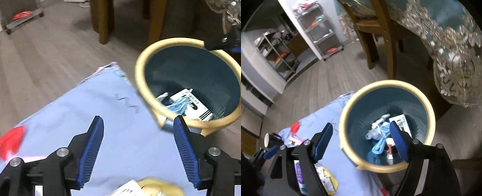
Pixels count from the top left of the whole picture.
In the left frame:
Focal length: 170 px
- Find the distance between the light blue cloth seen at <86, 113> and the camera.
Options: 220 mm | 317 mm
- 317 mm
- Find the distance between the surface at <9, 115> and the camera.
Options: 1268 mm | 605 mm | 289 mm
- 605 mm
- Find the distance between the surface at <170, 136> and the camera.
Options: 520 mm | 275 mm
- 275 mm
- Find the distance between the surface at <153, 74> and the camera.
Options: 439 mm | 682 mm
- 439 mm
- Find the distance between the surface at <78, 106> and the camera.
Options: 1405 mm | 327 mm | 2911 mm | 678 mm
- 327 mm
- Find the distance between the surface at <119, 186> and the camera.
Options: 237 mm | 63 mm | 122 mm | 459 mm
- 237 mm
